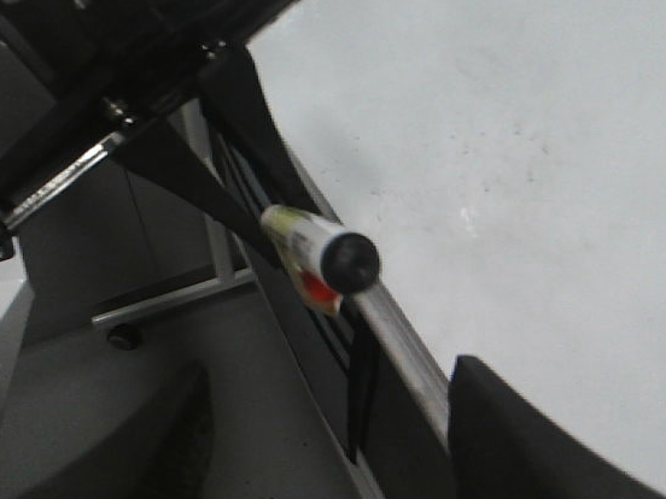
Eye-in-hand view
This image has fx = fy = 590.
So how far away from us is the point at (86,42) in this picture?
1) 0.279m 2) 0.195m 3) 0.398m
2) 0.195m
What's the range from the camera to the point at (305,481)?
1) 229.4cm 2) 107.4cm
2) 107.4cm
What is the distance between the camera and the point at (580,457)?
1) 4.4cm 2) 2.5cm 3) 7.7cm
3) 7.7cm
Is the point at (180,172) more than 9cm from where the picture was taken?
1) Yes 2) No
1) Yes
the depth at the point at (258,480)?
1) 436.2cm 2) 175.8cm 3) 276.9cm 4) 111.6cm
4) 111.6cm
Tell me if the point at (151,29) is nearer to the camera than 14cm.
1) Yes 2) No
2) No
